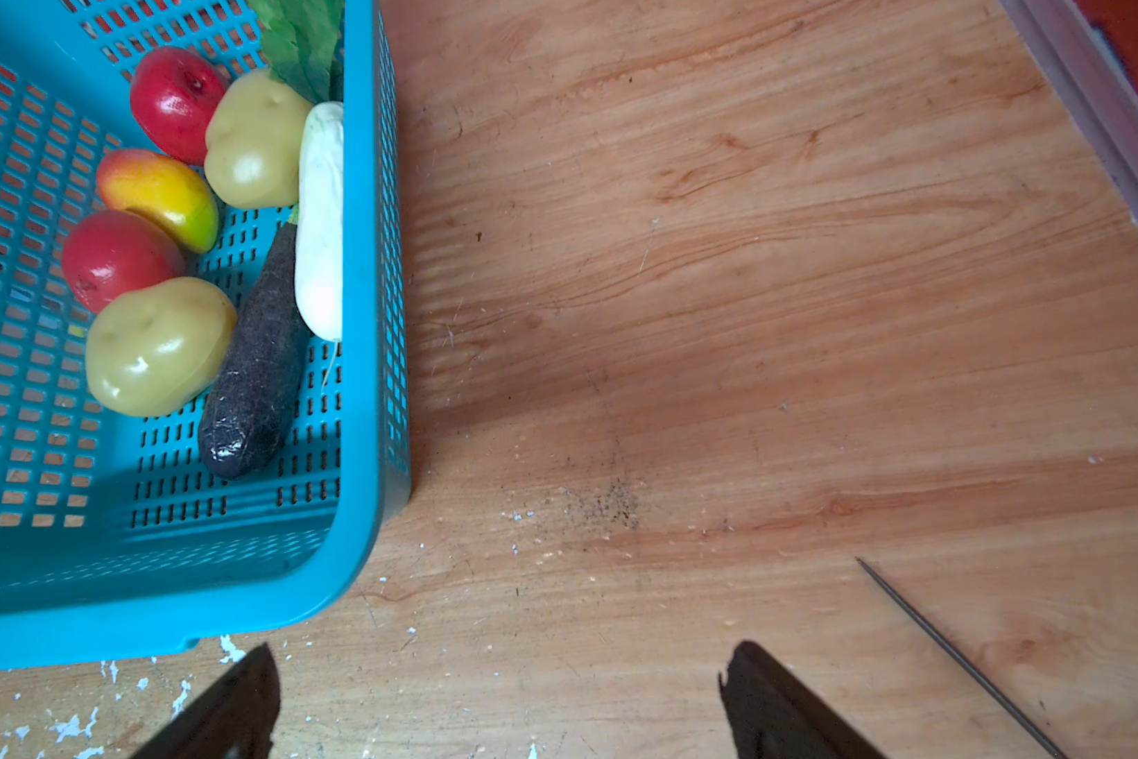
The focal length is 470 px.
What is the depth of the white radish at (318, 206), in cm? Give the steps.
Actual size ≈ 12.2 cm
Opposite edges: (318, 335), (319, 104)
Size in the image = √((319 − 318)² + (335 − 104)²) = 231 px
Distance = focal length × actual size ÷ size in the image = 470 × 12.2 ÷ 231 = 24.8 cm
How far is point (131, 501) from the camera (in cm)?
28.2
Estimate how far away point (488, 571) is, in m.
0.225
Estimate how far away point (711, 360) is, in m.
0.226
